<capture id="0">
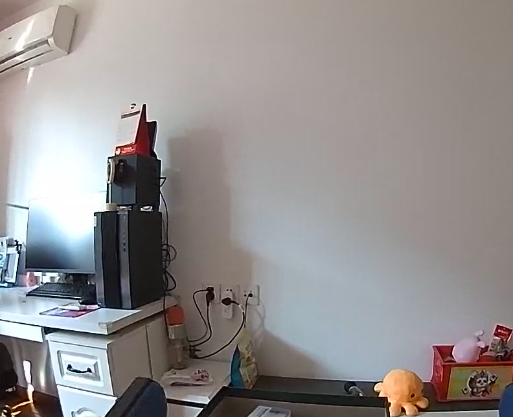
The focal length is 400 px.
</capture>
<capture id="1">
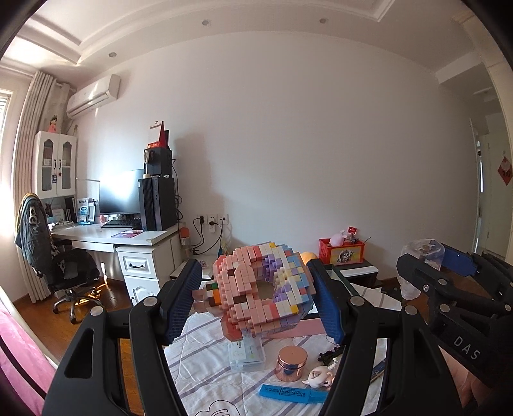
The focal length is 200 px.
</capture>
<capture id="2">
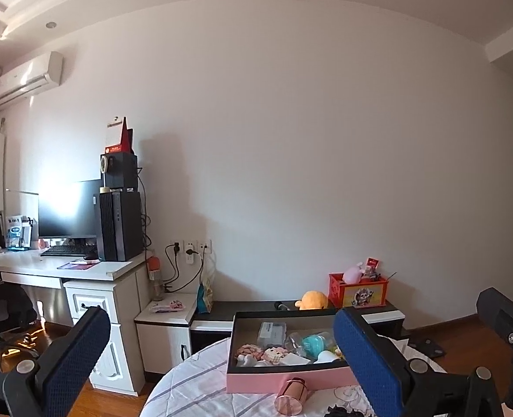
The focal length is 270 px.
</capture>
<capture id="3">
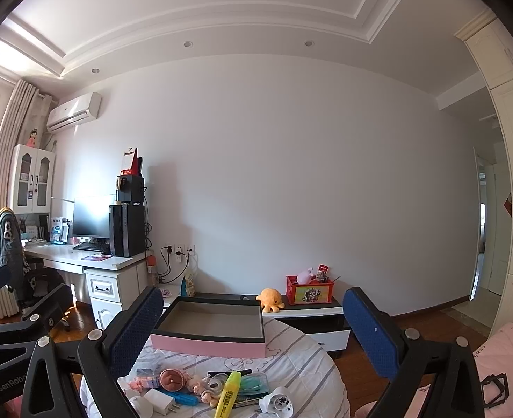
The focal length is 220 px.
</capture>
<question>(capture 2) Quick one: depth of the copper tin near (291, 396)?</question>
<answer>approximately 0.33 m</answer>
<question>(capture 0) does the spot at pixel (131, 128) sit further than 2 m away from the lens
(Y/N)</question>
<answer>N</answer>
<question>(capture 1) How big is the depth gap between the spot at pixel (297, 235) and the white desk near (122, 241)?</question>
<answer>approximately 0.51 m</answer>
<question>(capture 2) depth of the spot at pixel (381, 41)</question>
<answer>approximately 1.63 m</answer>
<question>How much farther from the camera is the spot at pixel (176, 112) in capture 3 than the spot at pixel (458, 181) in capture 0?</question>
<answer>0.23 m</answer>
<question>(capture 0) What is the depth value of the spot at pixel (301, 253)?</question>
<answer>approximately 1.60 m</answer>
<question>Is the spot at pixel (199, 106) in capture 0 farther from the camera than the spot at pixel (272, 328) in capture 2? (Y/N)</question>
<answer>Y</answer>
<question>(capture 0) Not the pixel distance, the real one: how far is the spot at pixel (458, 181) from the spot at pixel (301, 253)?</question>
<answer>approximately 0.71 m</answer>
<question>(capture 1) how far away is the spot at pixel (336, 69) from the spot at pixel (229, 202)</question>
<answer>approximately 1.62 m</answer>
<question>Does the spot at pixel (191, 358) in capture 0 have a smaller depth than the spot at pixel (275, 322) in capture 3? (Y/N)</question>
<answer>N</answer>
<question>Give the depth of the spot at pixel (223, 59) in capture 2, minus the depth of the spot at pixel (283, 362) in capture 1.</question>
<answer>1.38 m</answer>
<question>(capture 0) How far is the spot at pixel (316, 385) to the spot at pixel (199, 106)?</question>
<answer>approximately 1.30 m</answer>
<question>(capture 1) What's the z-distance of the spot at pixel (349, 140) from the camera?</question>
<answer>approximately 1.46 m</answer>
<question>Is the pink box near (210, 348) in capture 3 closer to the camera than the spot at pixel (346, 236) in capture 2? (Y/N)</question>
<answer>Y</answer>
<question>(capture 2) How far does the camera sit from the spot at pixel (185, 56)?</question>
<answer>approximately 1.59 m</answer>
